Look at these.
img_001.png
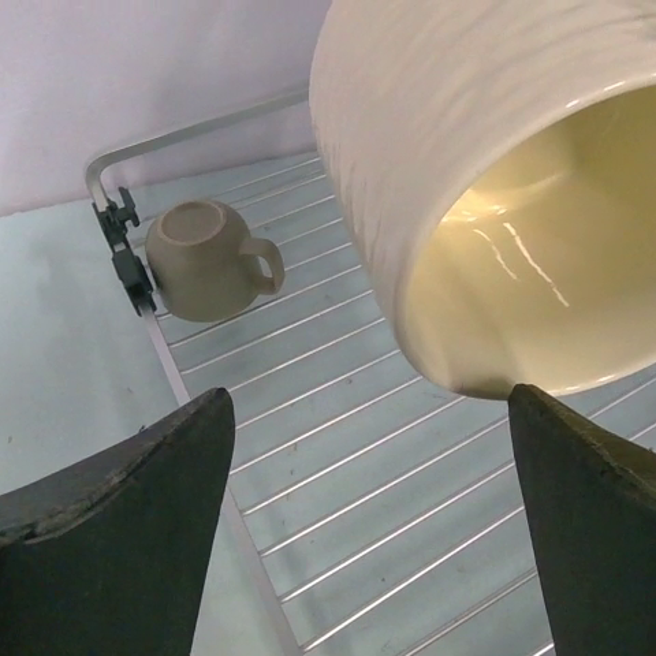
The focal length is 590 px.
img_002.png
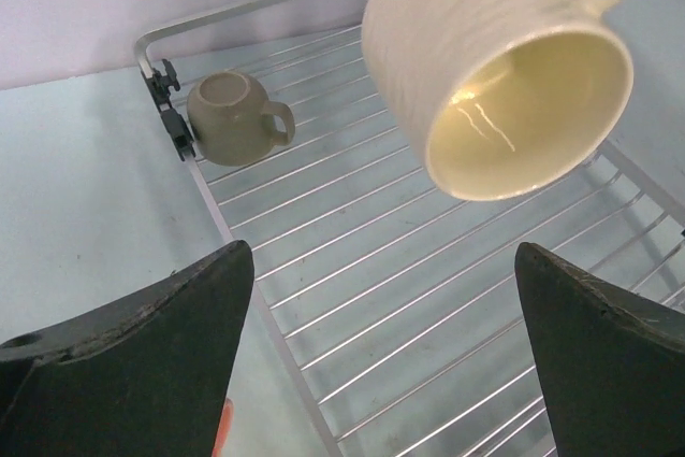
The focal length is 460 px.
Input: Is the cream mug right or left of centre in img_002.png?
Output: right
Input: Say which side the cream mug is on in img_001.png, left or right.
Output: right
